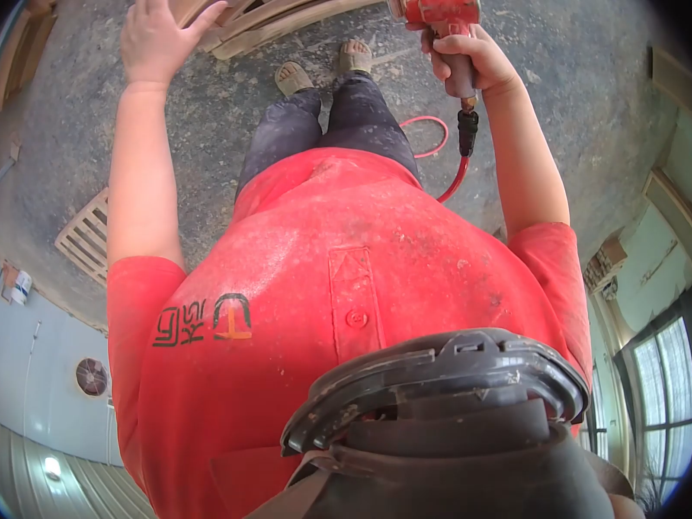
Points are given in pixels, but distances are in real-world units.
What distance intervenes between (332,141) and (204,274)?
0.394 m

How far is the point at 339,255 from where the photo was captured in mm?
181

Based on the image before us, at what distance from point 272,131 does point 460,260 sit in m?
0.517

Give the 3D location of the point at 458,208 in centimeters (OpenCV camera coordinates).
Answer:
(71.1, -32.2, 155.4)

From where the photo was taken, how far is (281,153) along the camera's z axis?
1.485ft

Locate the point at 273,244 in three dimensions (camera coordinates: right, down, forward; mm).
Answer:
(-48, -10, 171)

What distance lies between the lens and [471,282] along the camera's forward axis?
167 millimetres

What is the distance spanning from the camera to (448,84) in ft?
0.810

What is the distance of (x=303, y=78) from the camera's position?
81.4cm

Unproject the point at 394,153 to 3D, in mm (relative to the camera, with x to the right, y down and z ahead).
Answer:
(89, -193, 452)

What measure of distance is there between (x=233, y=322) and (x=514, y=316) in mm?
184

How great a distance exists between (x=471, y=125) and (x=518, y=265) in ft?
0.680

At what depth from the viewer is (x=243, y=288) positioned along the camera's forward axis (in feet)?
0.509

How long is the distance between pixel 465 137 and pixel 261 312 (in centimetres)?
33.3

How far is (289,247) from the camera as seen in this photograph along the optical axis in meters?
0.172

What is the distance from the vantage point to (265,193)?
0.336 m

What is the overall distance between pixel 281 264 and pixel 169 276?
127 millimetres

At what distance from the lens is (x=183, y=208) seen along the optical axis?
127.5 centimetres
